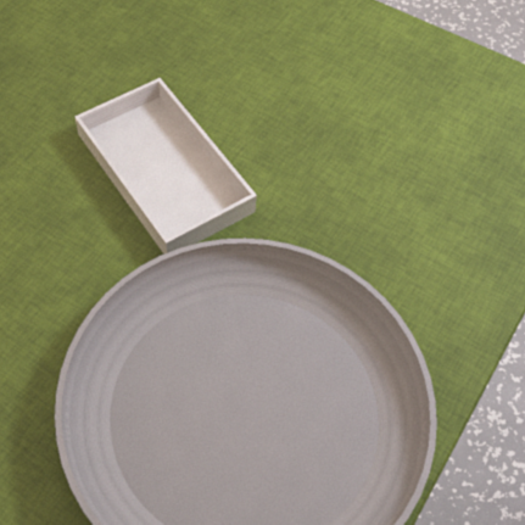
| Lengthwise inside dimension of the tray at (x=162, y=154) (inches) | 5.2 |
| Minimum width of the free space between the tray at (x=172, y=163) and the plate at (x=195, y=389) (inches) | 0.5 |
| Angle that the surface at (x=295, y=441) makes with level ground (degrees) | 0 |
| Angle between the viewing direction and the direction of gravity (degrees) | 32 |
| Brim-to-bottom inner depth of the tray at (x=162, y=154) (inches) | 0.7 |
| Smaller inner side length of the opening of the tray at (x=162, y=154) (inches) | 2.8 |
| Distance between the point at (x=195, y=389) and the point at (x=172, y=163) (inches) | 7.4 |
